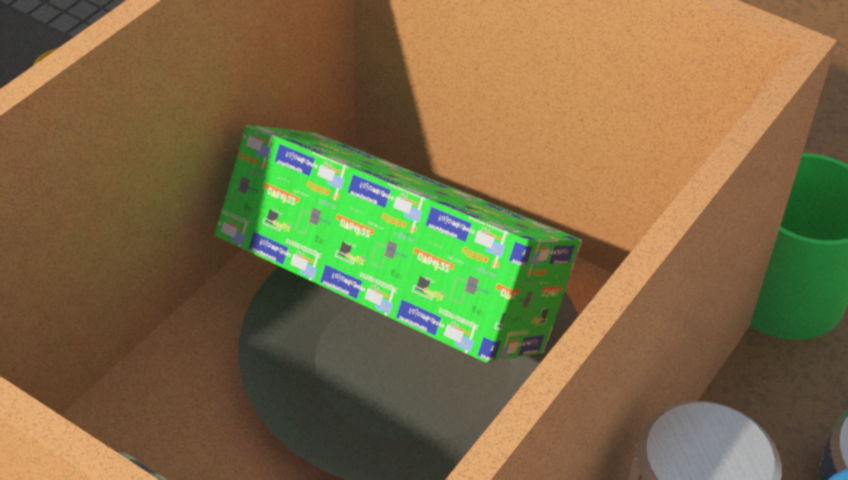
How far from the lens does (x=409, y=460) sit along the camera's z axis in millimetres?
761

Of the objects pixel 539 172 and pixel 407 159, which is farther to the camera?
pixel 407 159

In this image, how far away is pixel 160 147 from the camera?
75.5 cm

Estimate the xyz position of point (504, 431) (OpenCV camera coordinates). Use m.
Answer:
(0.030, 0.071, 0.524)

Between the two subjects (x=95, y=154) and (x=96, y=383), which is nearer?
(x=95, y=154)

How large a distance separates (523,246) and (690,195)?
11.7cm

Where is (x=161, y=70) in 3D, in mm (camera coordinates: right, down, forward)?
(-136, -88, 725)

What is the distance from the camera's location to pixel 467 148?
884 mm

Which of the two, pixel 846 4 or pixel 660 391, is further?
pixel 846 4

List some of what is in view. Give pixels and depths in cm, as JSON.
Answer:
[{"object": "mug", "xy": [806, 265], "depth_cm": 80.0}]

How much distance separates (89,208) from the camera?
28.54 inches

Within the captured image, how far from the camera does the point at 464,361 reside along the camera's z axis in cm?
81.8

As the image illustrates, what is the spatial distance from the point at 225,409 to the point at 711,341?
0.898 feet

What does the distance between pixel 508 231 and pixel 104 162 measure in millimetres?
209

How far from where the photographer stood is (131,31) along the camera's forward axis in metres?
0.690

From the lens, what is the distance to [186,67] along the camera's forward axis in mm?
743

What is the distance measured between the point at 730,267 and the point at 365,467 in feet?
0.719

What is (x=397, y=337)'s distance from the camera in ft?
2.720
